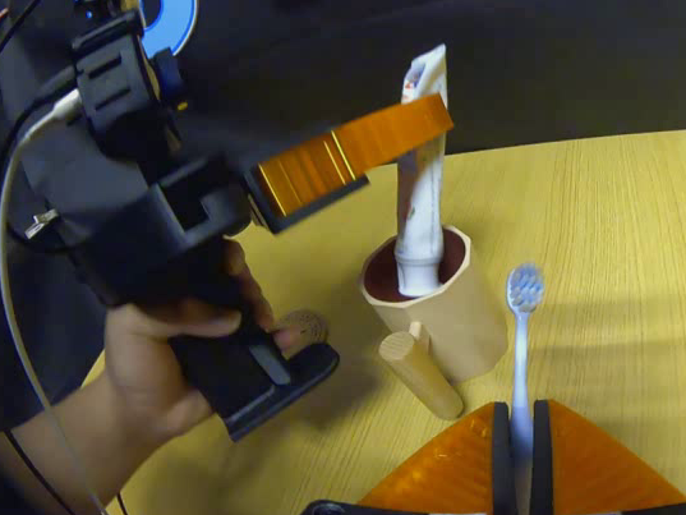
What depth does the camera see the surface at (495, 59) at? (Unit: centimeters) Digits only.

38.8

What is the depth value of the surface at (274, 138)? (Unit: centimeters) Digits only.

65.3

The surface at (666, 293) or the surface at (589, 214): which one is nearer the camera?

surface at (666, 293)

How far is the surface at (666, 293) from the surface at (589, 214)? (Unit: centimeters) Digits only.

13.6

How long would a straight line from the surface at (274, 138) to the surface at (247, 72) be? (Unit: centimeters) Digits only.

14.6

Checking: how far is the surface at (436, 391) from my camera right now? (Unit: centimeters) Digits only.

22.6

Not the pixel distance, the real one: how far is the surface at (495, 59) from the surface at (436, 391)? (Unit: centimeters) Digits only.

39.3

